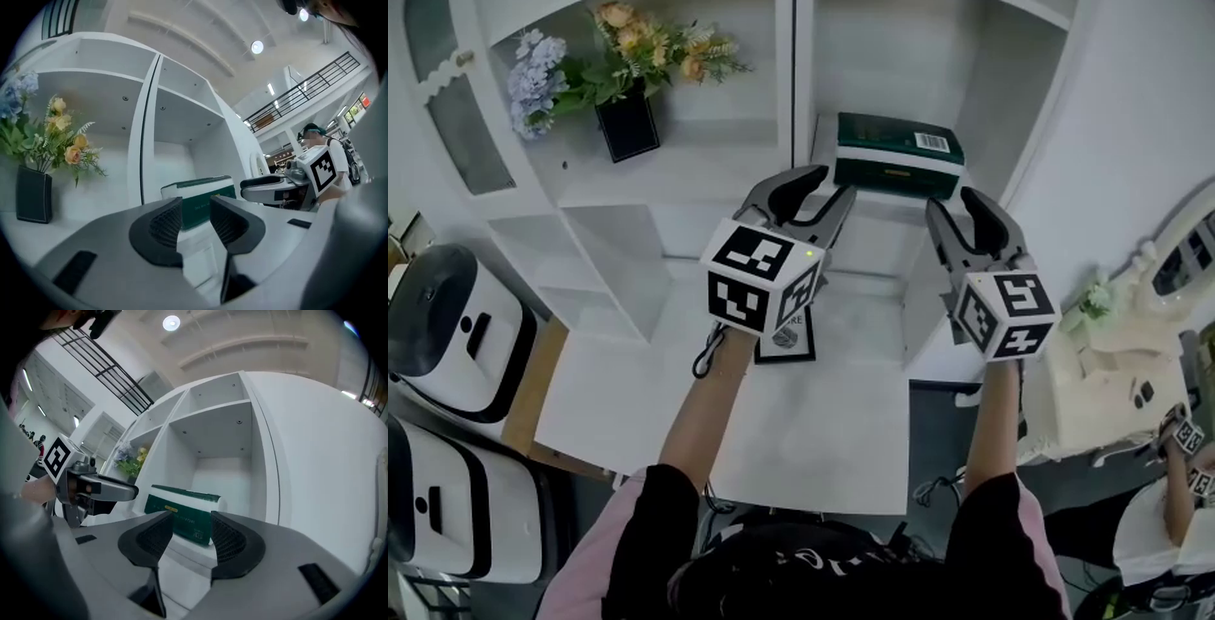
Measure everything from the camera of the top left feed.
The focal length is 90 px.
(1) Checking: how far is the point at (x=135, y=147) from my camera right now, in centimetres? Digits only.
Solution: 10.9
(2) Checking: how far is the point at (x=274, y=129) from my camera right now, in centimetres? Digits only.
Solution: 291.0
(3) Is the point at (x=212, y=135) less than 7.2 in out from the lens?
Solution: nope
